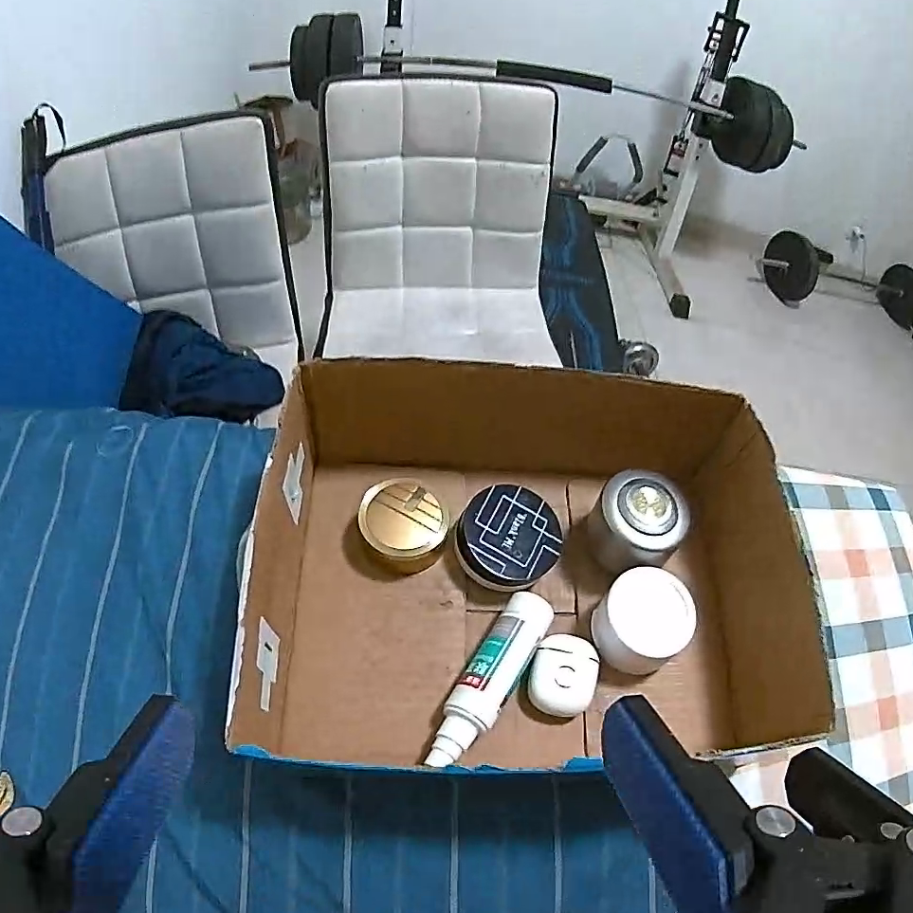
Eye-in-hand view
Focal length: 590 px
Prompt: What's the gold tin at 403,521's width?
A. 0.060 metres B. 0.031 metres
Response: A

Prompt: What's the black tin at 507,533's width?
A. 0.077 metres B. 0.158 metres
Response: A

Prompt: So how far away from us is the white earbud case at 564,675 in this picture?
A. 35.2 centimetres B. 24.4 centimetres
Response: A

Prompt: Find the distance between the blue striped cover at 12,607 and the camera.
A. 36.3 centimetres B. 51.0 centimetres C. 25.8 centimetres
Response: A

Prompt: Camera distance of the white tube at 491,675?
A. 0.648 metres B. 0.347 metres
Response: B

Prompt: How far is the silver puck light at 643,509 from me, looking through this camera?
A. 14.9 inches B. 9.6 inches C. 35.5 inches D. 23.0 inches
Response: A

